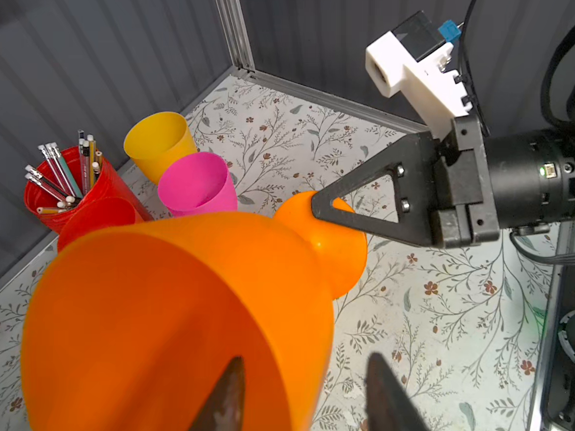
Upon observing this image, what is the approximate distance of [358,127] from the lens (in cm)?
63.0

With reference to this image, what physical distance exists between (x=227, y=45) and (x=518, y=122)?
0.650m

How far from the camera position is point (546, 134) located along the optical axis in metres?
0.190

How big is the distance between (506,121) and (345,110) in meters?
0.294

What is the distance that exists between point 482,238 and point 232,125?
0.587m

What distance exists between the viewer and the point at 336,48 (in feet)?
2.154

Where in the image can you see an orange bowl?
(139, 323)

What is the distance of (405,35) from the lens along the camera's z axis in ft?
0.686

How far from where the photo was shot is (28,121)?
52.3 centimetres

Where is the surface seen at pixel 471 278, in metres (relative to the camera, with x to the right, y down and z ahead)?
(0.256, 0.080, 0.454)

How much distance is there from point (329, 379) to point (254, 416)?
34.9 cm

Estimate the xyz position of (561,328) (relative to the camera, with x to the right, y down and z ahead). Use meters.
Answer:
(0.335, 0.127, 0.397)

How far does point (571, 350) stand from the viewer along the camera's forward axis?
381 mm

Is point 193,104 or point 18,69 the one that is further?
point 193,104

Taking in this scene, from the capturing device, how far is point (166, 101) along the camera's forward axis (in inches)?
28.18

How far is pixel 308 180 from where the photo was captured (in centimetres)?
58.0

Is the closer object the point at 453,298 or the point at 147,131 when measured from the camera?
the point at 453,298

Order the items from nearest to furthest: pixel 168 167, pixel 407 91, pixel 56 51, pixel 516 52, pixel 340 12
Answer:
pixel 407 91
pixel 168 167
pixel 516 52
pixel 56 51
pixel 340 12
